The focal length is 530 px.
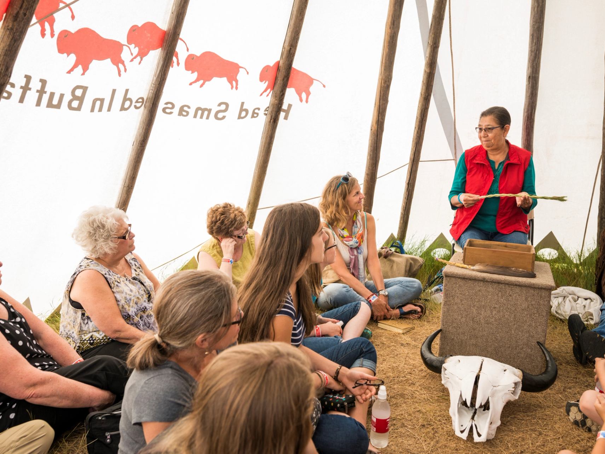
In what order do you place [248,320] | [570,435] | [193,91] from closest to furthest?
1. [248,320]
2. [570,435]
3. [193,91]

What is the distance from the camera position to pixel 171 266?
169 inches

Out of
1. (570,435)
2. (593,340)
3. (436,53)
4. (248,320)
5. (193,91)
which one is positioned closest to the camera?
(248,320)

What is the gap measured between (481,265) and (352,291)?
3.30ft

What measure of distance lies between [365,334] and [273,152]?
6.66 feet

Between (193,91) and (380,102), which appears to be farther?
(380,102)

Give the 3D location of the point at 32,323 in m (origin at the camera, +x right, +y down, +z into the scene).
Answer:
(-1.13, 0.40, 2.22)

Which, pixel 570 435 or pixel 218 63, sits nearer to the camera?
pixel 570 435

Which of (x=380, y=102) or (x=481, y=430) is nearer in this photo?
(x=481, y=430)

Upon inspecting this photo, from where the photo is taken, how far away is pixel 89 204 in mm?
3632

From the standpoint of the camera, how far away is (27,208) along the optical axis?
10.6 ft

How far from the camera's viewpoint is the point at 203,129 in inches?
164

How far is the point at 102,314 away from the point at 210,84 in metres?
2.28

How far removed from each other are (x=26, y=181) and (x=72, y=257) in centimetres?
64

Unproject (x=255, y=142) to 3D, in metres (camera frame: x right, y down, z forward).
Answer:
(-0.41, -0.74, 4.60)

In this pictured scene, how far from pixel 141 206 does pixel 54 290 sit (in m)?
0.84

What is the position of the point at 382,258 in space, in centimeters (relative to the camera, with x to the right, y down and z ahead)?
(68, 27, 449)

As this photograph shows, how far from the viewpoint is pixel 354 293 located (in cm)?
375

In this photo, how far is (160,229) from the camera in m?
4.12

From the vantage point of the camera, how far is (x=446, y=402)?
2714 millimetres

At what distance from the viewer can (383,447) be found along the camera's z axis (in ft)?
7.52

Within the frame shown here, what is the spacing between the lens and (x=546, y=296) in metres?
2.76

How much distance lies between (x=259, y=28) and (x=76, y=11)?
4.94 feet
